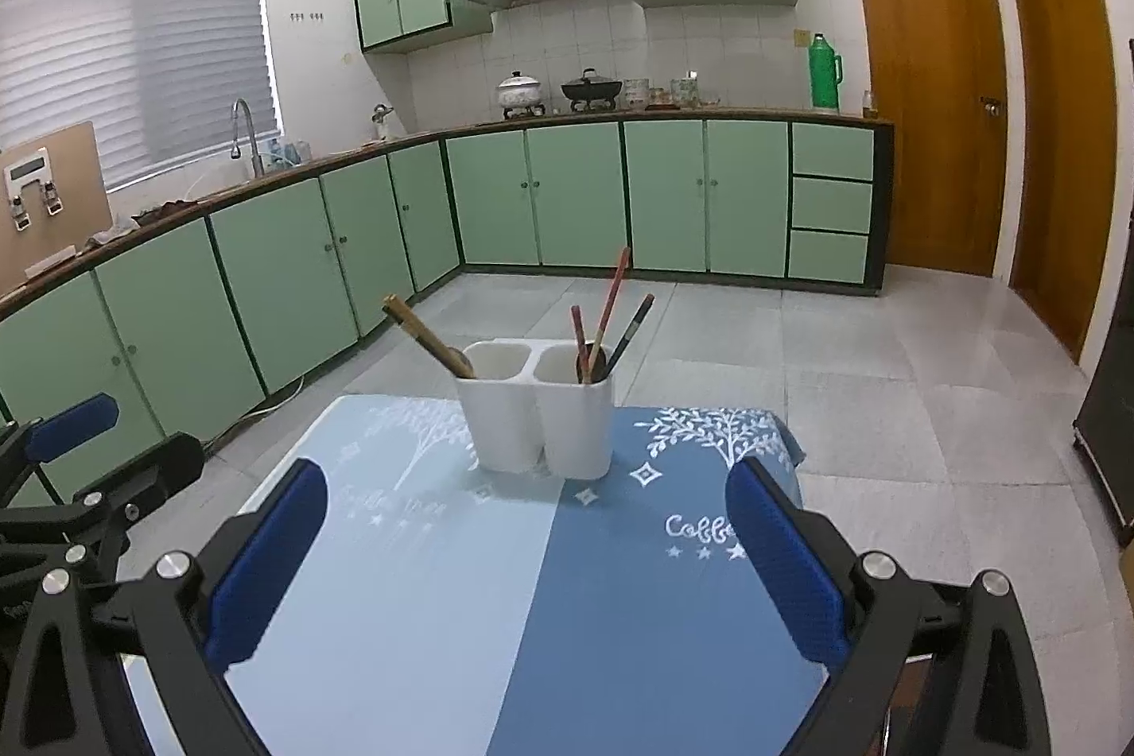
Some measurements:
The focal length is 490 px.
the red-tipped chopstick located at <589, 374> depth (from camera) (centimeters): 44.9
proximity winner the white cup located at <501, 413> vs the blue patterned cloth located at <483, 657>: blue patterned cloth
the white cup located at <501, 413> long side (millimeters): 136
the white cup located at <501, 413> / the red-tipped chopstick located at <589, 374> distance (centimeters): 9.1
